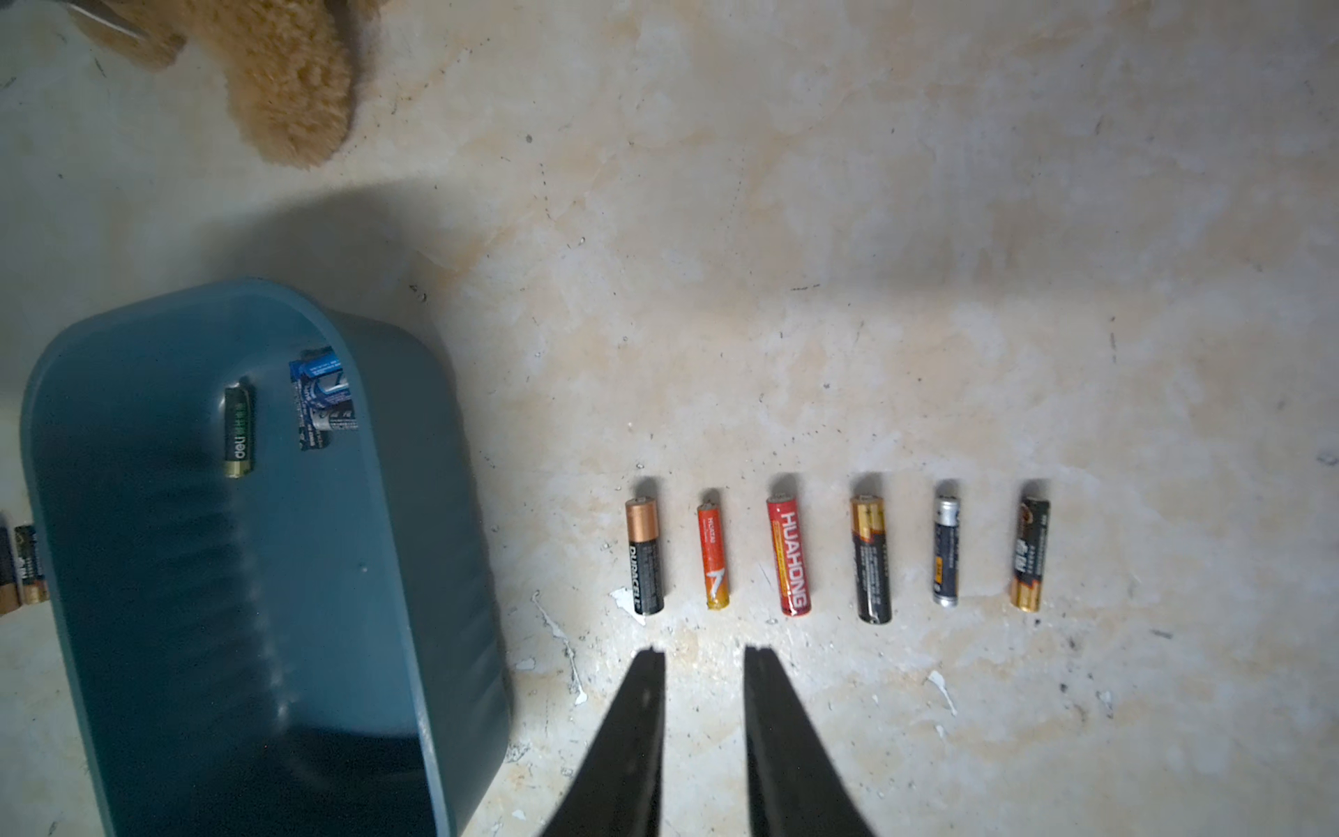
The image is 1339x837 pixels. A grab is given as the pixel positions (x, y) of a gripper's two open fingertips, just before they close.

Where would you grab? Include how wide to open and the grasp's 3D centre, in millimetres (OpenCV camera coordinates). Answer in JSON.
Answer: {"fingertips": [[681, 555], [749, 548]], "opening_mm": 32, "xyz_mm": [15, 60, 216]}

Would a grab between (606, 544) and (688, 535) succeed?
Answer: Yes

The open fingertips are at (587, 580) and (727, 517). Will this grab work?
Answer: No

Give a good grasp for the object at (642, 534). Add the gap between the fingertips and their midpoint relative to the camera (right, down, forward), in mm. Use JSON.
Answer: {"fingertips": [[611, 551], [683, 548]], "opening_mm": 35, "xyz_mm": [-16, 60, 220]}

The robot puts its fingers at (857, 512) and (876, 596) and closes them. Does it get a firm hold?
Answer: No

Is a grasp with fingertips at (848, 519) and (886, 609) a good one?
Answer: No

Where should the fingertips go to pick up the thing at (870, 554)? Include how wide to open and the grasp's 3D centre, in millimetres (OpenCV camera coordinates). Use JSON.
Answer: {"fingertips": [[825, 556], [909, 552]], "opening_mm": 35, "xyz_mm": [81, 58, 205]}

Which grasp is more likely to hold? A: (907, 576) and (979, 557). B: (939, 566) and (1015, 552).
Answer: A

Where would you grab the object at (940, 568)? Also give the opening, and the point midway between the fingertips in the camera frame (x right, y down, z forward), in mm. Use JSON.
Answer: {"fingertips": [[905, 548], [980, 549]], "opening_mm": 30, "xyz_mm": [112, 55, 202]}

